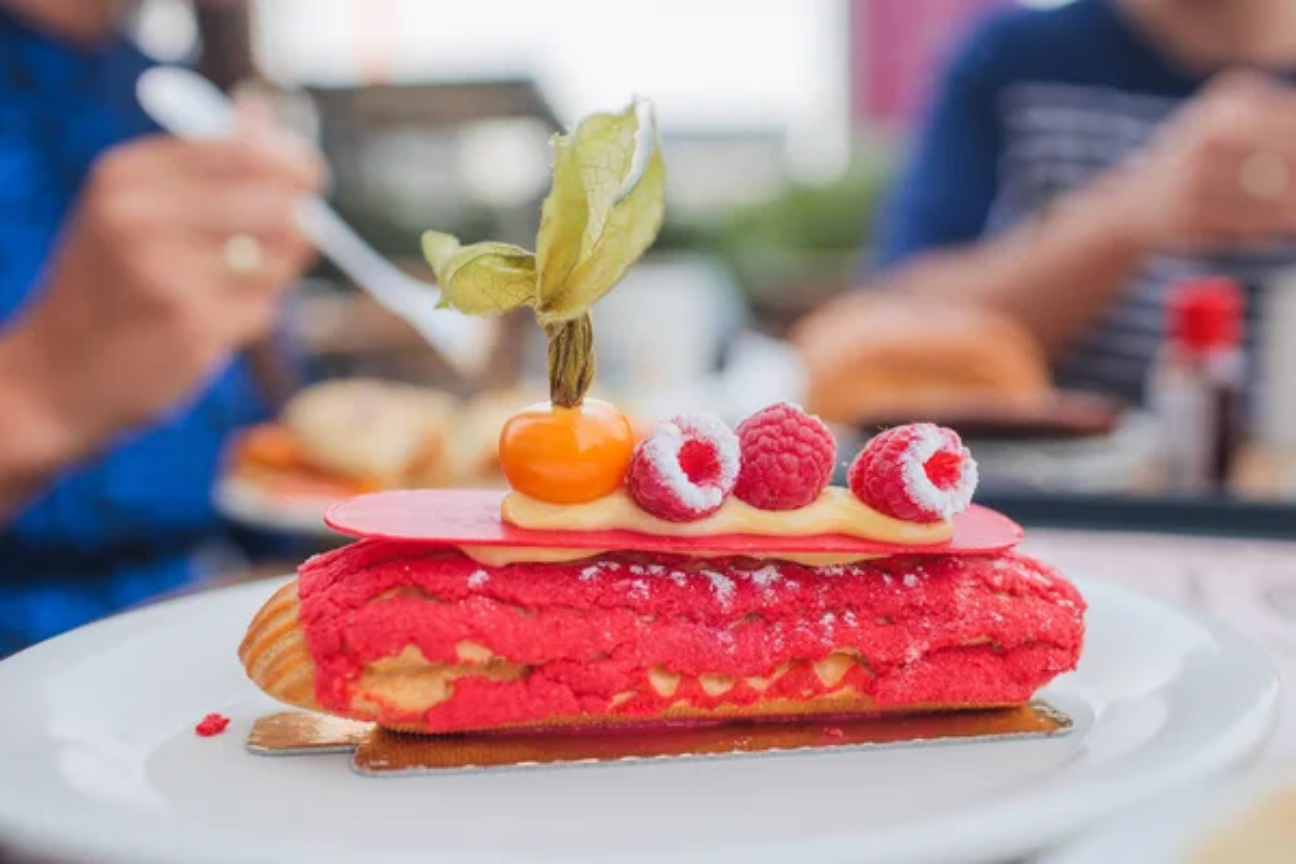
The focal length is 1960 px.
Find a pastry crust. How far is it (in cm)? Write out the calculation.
Position in the image: (642, 679)
Endpoints: (240, 646), (1076, 653)
Span in pixels = √((1076 - 240)² + (653 - 646)²) = 836 px
Real span ≈ 14.8 cm
Depth = focal length × real span / span in pixels = 1960 × 14.8 / 836 = 34.7 cm
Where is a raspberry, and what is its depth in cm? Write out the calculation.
Position in the image: (914, 474)
Endpoints: (849, 474), (975, 474)
Span in pixels = 975 - 849 = 126 px
Real span ≈ 2.2 cm
Depth = focal length × real span / span in pixels = 1960 × 2.2 / 126 = 34.2 cm
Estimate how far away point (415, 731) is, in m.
0.346
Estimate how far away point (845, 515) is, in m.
0.348
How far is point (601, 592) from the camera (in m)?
0.348
